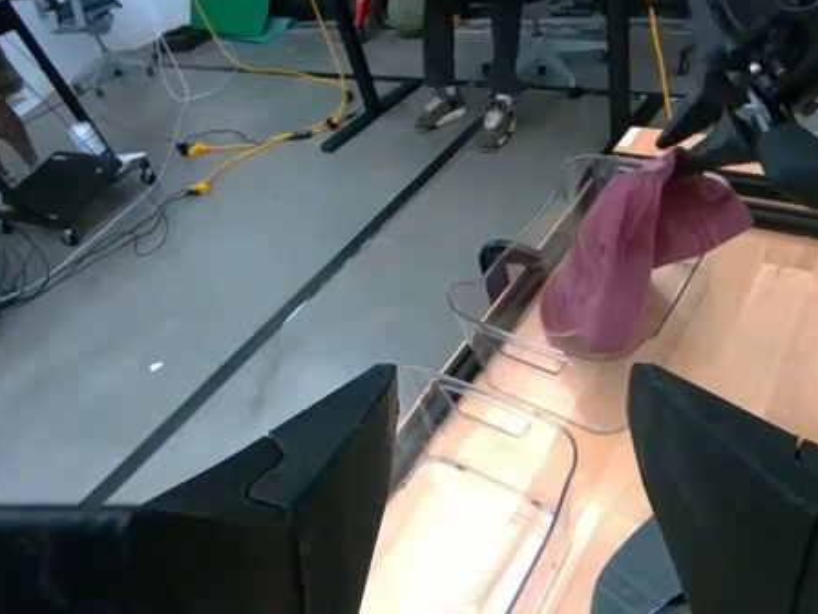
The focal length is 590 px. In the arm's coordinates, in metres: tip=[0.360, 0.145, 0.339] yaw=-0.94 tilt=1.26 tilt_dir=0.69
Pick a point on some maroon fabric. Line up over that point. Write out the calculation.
Maroon fabric: pixel (663, 218)
Spot straight below the gripper: below the image
Error right in the image: about 0.116 m
Error up in the image: about 0.330 m
Image right, in the arm's axes = (cos(yaw), sin(yaw)) = (cos(-0.94), sin(-0.94)) = (0.590, -0.808)
Image up, in the arm's axes = (-sin(yaw), cos(yaw)) = (0.808, 0.590)
Move = error right * image right + error up * image up = 0.116 * (0.590, -0.808) + 0.330 * (0.808, 0.590) = (0.335, 0.101) m
New position = tip + move = (0.360, 0.145) + (0.335, 0.101) = (0.695, 0.246) m
Distance to move = sqrt(0.335^2 + 0.101^2) = 0.350 m
Lined up already (within 0.02 m)? 0.350 >= 0.02, so no
